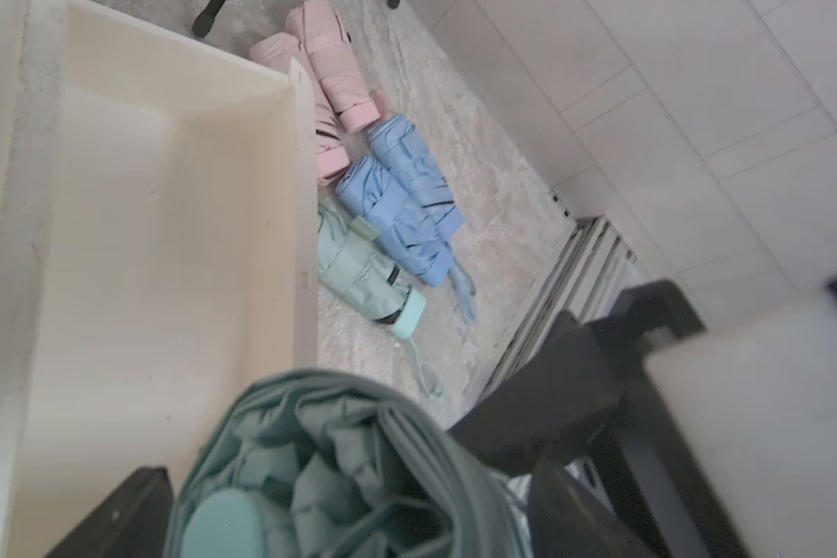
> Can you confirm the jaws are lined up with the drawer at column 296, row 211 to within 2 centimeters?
No.
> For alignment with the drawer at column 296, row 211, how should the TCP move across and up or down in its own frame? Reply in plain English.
Aligning the claw with the drawer at column 296, row 211 in the gripper's own frame takes 0.031 meters left and 0.030 meters down.
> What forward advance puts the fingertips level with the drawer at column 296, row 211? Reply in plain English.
Measured along the approach axis, the fingertips are short of the drawer at column 296, row 211 by 0.174 meters.
